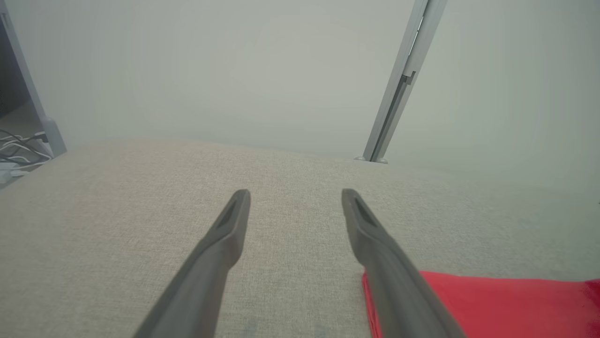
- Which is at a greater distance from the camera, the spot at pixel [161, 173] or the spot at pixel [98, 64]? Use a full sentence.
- Seen from the camera, of the spot at pixel [161, 173] and the spot at pixel [98, 64] the further one is the spot at pixel [98, 64].
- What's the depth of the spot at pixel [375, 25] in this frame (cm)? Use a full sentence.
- Measured from the camera, the spot at pixel [375, 25] is 53.2 centimeters away.
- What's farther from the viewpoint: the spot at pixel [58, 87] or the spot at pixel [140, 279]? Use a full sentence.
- Of the spot at pixel [58, 87] and the spot at pixel [140, 279], the one sitting further away is the spot at pixel [58, 87].
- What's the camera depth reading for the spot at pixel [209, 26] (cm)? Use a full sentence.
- Seen from the camera, the spot at pixel [209, 26] lies at a depth of 52.1 centimeters.
